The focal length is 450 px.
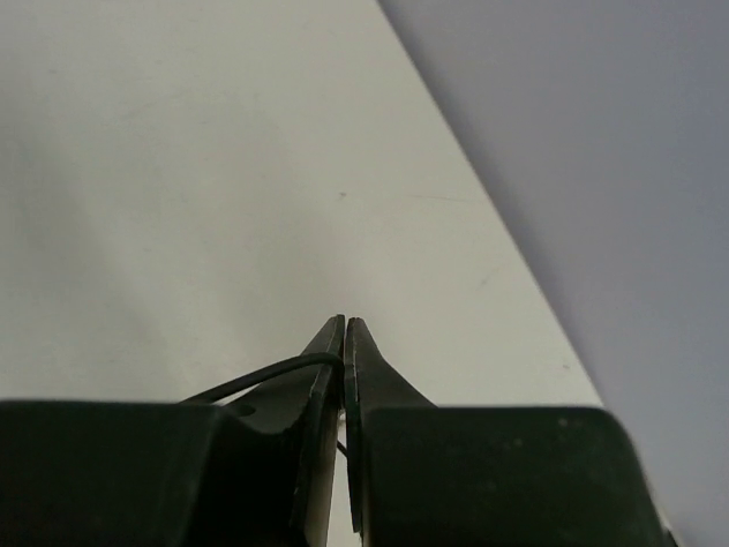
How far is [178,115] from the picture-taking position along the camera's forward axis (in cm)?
39.5

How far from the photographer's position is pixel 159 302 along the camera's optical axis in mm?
346

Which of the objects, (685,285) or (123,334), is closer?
(123,334)

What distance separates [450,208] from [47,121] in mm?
362

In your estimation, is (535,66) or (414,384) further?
(535,66)

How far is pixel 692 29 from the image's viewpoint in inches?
12.51

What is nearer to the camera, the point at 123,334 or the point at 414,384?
the point at 123,334

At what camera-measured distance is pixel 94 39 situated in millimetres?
388

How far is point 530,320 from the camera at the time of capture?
464mm

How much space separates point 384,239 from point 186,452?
403 millimetres

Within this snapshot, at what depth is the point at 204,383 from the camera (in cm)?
34.0

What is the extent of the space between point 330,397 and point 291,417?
1.4 cm

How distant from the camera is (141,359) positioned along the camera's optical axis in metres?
0.330

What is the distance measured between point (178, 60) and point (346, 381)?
41.7 cm

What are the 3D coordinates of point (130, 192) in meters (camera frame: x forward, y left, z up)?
(0.362, 0.188, 0.065)

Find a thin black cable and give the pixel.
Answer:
(267, 374)

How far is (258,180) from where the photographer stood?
40.4 cm

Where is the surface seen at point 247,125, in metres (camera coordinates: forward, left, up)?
(0.416, 0.108, 0.136)
